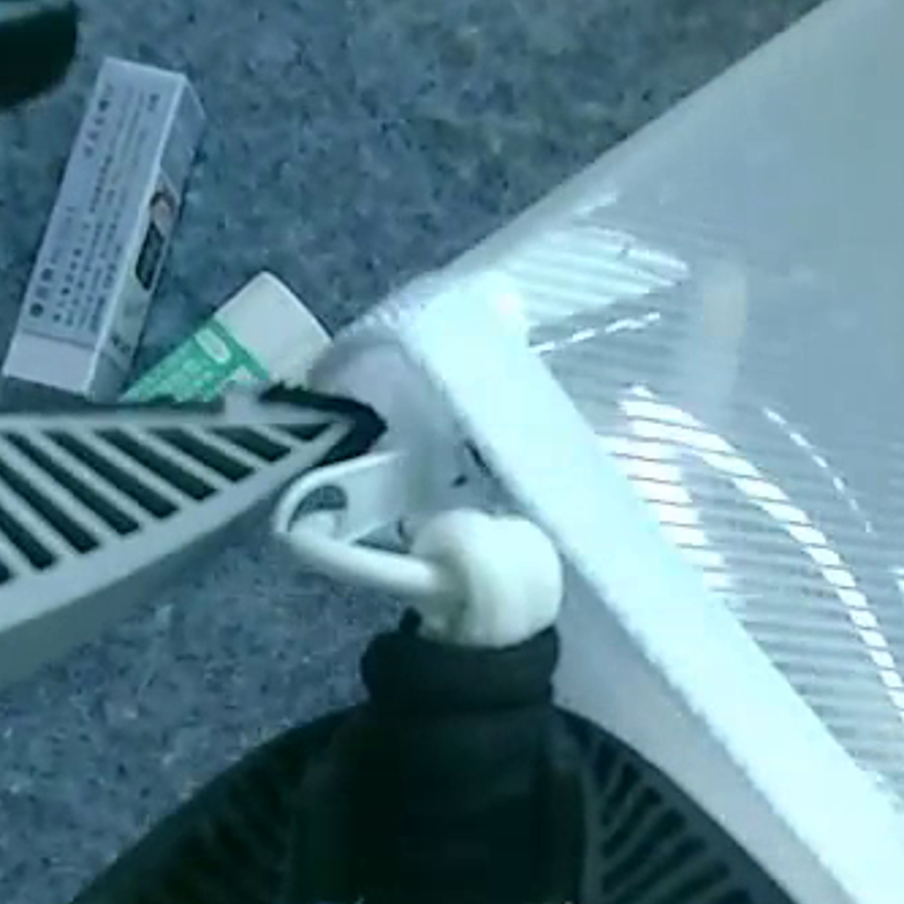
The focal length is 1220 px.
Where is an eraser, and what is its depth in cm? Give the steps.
Pixel: (107, 226)
Endpoints: (60, 389), (160, 70)
Span in pixels = sqrt((160 - 60)^2 + (389 - 70)^2) = 334 px
Real span: about 6.1 cm
Depth = focal length * real span / span in pixels = 1220 * 6.1 / 334 = 22.3 cm
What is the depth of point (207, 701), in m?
0.213
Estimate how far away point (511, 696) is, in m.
0.117
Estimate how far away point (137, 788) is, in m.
0.210
